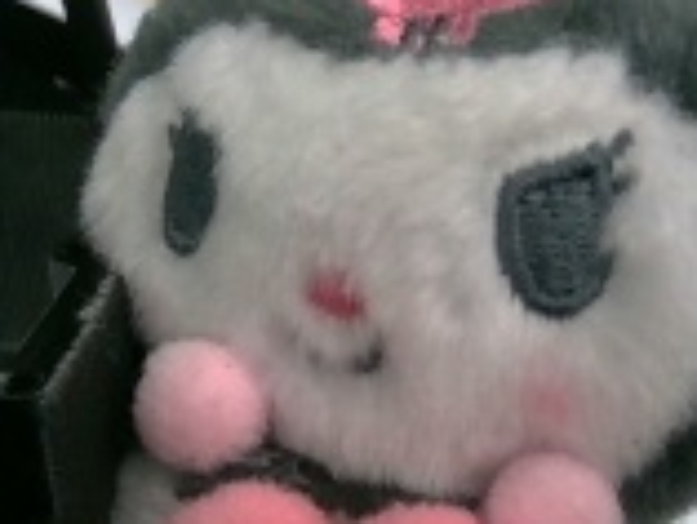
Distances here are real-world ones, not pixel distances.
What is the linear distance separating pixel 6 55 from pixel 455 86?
0.878 feet

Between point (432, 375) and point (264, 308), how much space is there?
16mm

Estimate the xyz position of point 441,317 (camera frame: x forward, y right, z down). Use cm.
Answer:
(7.8, 0.8, 0.5)

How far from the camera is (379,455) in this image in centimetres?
8.2

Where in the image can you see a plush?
(455, 317)

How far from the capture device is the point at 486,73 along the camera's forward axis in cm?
8.2

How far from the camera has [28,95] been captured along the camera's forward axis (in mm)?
310

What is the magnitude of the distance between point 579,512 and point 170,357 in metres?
0.037

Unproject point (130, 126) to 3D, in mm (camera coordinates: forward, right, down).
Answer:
(92, -20, -13)

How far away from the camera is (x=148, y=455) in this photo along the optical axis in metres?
0.087

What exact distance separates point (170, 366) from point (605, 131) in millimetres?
42

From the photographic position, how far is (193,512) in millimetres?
77

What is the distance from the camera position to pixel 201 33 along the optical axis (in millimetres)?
90

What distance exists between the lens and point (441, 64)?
83 millimetres

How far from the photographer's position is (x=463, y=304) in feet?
0.257
